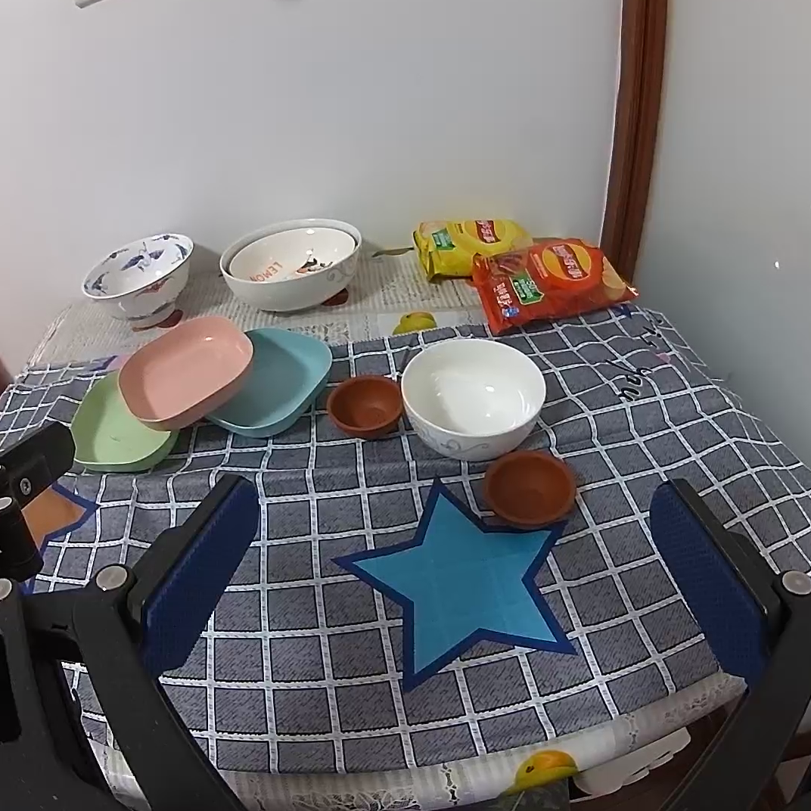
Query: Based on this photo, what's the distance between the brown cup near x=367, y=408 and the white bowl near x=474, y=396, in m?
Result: 0.102
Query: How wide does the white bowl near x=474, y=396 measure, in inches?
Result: 4.7
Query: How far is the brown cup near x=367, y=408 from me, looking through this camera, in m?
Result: 0.433
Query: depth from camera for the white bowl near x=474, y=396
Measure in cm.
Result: 43.3
